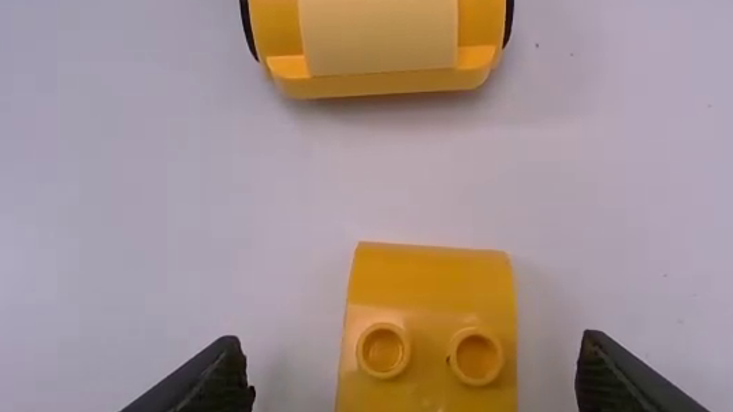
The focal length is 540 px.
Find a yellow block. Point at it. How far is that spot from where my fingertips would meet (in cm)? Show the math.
Where the fingertips would meet: pixel (413, 364), depth ≈ 9.5 cm
Yellow block: pixel (427, 374), depth ≈ 9.3 cm
Ahead = object depth − fingertip depth = 9.3 − 9.5 = -0.2 cm
Right of the fingertips ≈ 0.2 cm
Down from the fingertips ≈ 0.1 cm
Straight-line distance = √(ahead² + right² + down²) = √((-0.2)² + 0.2² + 0.1²) = 0.3 cm
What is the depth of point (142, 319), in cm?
11.8
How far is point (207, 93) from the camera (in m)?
0.14
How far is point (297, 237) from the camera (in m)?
0.12
